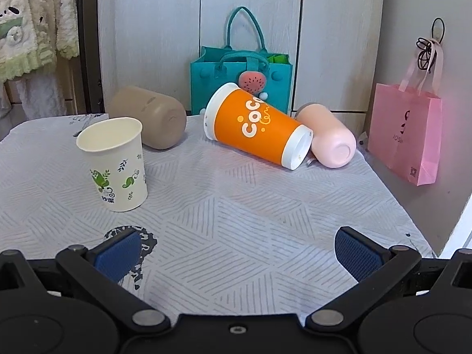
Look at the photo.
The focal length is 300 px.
**For a robot that picked up the pink paper bag near [407, 133], which way would it carry it to reach the teal felt bag near [235, 73], left or right in the frame? Format: JSON**
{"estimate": "left"}

**The pink paper bag near [407, 133] is the target. Which way does the pink bottle have to move in the image to reach it, right or left? Format: JSON**
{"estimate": "right"}

**As seen in the frame, should the pink paper bag near [407, 133] be carried up or down to reach the teal felt bag near [235, 73]? Format: JSON**
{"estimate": "up"}

**Direction in the image for moving the pink bottle to the teal felt bag near [235, 73]? Answer up or down. Format: JSON**
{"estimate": "up"}

**So to get the pink bottle to the teal felt bag near [235, 73], are we moving it closer to the camera or farther from the camera? Format: JSON**
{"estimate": "farther"}

